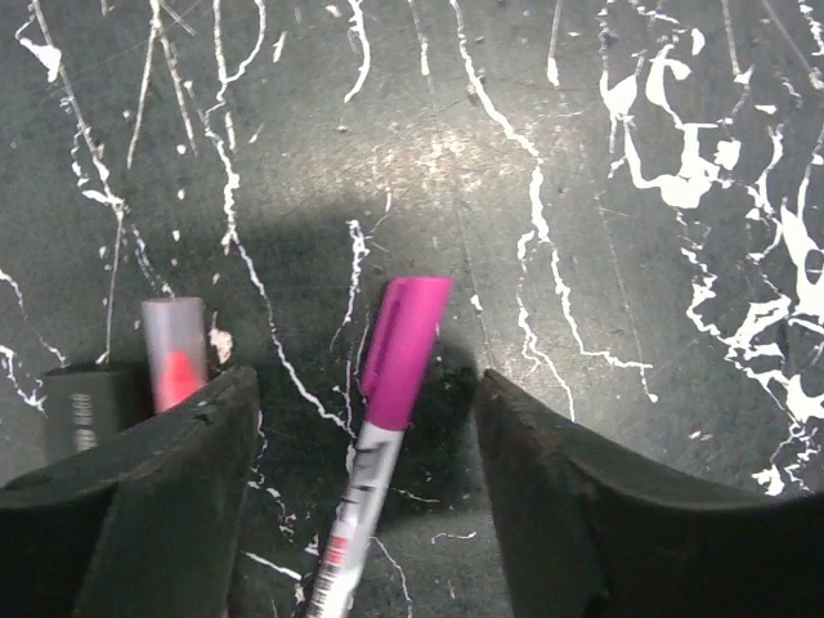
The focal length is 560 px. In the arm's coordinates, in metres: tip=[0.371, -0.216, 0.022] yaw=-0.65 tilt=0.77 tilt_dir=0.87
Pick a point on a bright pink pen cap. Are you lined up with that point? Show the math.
Bright pink pen cap: pixel (416, 296)
Where the gripper would land if it went straight down: (364, 380)
Offset right in the picture ≈ 0.012 m
Offset up in the picture ≈ 0.023 m
Picture right, in the arm's axes = (cos(yaw), sin(yaw)) = (cos(-0.65), sin(-0.65)) = (0.796, -0.605)
Picture up, in the arm's axes = (-sin(yaw), cos(yaw)) = (0.605, 0.796)
Move = offset right · picture right + offset up · picture up = 0.012 · (0.796, -0.605) + 0.023 · (0.605, 0.796) = (0.023, 0.011) m
New position = tip + move = (0.371, -0.216) + (0.023, 0.011) = (0.394, -0.205) m
Distance to move = √(0.023² + 0.011²) = 0.025 m
Lined up (within 0.02 m)? 0.025 ≥ 0.02, so no
